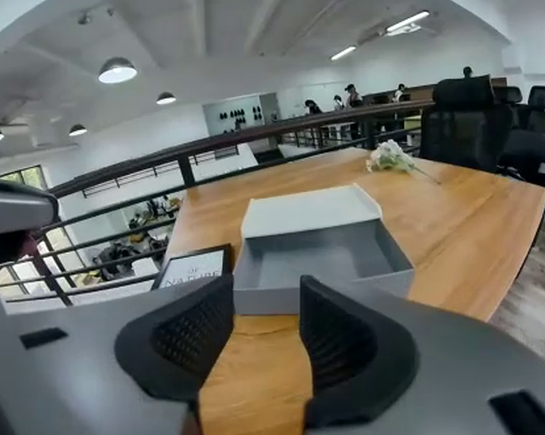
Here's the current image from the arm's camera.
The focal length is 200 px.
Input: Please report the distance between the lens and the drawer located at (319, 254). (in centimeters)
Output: Approx. 36.0 centimeters.
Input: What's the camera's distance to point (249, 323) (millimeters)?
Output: Approx. 274 millimeters.
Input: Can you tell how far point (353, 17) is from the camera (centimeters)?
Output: Approx. 315.0 centimeters.
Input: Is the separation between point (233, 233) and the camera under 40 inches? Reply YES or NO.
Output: YES.
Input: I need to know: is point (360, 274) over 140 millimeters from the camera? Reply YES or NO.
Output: YES.
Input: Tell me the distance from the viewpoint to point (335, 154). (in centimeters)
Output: Approx. 109.1 centimeters.
